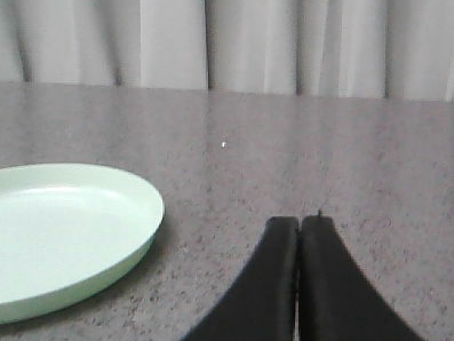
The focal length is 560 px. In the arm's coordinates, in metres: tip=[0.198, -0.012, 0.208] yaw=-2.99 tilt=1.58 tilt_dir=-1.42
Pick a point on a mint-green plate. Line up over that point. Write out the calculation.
Mint-green plate: at (52, 214)
Going straight down, the gripper lands at: (300, 255)
Offset right in the image: about -0.176 m
Offset up in the image: about 0.278 m
Image right, in the arm's axes = (cos(yaw), sin(yaw)) = (cos(-2.99), sin(-2.99)) = (-0.989, -0.151)
Image up, in the arm's axes = (-sin(yaw), cos(yaw)) = (0.151, -0.989)
Move = offset right * image right + offset up * image up = -0.176 * (-0.989, -0.151) + 0.278 * (0.151, -0.989) = (0.216, -0.248) m
Goal = tip + move = (0.198, -0.012) + (0.216, -0.248) = (0.414, -0.260) m
Distance to move = sqrt(0.216^2 + (-0.248)^2) = 0.329 m
Lined up before the move (within 0.02 m)? 0.329 >= 0.02, so no
